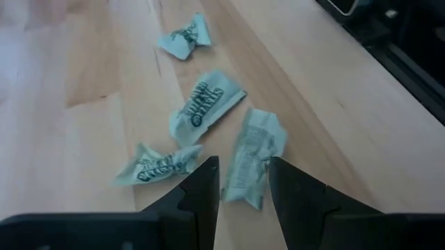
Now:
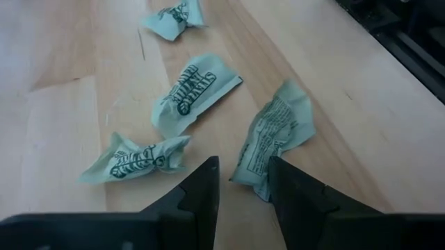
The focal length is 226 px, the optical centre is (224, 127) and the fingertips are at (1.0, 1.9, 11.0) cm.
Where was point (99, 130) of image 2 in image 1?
[126, 141]
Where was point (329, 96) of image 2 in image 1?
[323, 105]
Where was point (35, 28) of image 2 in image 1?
[65, 51]
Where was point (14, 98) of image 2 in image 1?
[52, 114]
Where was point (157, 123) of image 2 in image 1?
[174, 135]
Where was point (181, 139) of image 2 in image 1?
[195, 148]
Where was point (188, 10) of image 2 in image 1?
[197, 32]
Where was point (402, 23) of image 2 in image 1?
[392, 34]
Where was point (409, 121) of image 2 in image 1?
[396, 126]
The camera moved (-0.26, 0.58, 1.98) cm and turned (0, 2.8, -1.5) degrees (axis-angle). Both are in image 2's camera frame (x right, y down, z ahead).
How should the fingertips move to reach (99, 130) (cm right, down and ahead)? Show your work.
In image 1: (126, 141)
Lens distortion: small
With the camera's turn undone = (126, 141) rotated by (0, -2.8, 1.5) degrees = (112, 139)
Parallax in x = 112 − 99 = 13 px
Pixels from centre = 112 − 224 = -112 px
Depth = (focal length × move right − pixels from centre × move ahead) / parallax = (226 × (-0.26) − (-112) × 1.98) / 13 = (-58.76 − (-221.76)) / 13 = 163 / 13 = 12.5 cm
Right of the camera = (x − centre x) × depth / focal length = (99 − 224) × 12.5 / 226 = -6.9 cm
Down from the camera = (y − centre y) × depth / focal length = (130 − 127) × 12.5 / 226 = 0.2 cm
From the fingertips = (right, down, depth) − fingertips = (-6.9, 0.2, 12.5) − (1.0, 1.9, 11.0) = (-7.9, -1.7, 1.5) cm
Between the fingers? no
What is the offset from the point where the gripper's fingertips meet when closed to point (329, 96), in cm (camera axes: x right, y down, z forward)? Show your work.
In image 1: (323, 105)
Lens distortion: small
With the camera's turn undone = (323, 105) rotated by (0, -2.8, 1.5) degrees = (311, 108)
Parallax in x = 311 − 329 = -18 px
Pixels from centre = 311 − 224 = 87 px
Depth = (focal length × move right − pixels from centre × move ahead) / parallax = (226 × (-0.26) − 87 × 1.98) / (-18) = (-58.76 − 172.26) / (-18) = -231.02 / (-18) = 12.8 cm
Right of the camera = (x − centre x) × depth / focal length = (329 − 224) × 12.8 / 226 = 5.9 cm
Down from the camera = (y − centre y) × depth / focal length = (96 − 127) × 12.8 / 226 = -1.8 cm
From the fingertips = (right, down, depth) − fingertips = (5.9, -1.8, 12.8) − (1.0, 1.9, 11.0) = (4.9, -3.7, 1.8) cm
Between the fingers? no
